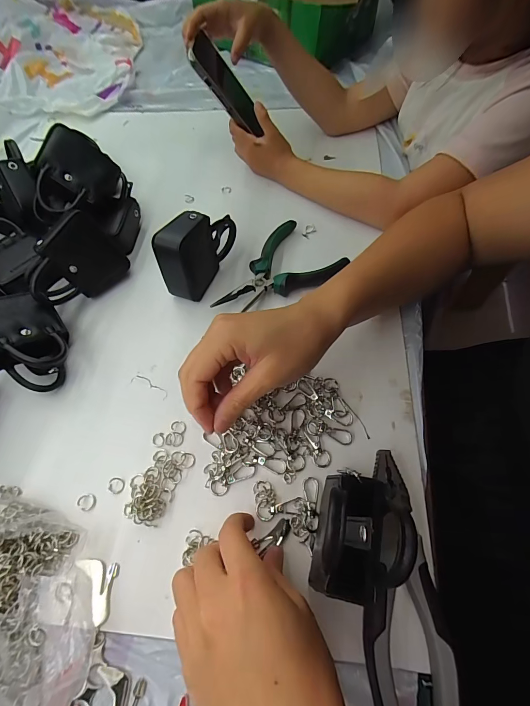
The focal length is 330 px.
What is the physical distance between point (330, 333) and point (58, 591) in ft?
0.904

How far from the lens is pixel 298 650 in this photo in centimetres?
16.9

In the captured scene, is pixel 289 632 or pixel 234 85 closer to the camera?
pixel 289 632

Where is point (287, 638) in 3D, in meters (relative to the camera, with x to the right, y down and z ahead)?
(0.012, 0.146, 0.170)

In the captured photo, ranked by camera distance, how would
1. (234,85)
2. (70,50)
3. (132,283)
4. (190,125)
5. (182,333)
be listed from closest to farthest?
(182,333) → (132,283) → (234,85) → (190,125) → (70,50)

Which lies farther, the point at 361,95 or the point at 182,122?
the point at 182,122

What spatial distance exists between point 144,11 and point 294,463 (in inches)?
38.28

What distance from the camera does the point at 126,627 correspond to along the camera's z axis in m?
0.237

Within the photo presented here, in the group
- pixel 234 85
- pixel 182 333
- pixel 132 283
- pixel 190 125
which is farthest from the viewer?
pixel 190 125

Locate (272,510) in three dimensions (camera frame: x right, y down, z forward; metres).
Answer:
(0.006, 0.126, 0.266)

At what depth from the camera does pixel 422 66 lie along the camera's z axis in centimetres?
43.5

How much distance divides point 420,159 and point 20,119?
2.087 feet

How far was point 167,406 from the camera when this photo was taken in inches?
12.44

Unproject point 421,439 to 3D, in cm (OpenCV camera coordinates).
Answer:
(13.5, 7.5, 28.7)

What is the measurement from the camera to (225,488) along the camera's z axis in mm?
277

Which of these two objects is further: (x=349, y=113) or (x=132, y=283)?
(x=349, y=113)

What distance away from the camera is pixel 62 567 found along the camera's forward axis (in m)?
0.251

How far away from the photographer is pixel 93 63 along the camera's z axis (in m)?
0.639

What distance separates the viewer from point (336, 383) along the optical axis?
315 mm

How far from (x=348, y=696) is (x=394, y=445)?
0.555ft

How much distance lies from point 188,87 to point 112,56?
7.72 inches

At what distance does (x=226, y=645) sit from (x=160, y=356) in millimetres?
245

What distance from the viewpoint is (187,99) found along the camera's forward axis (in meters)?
0.575
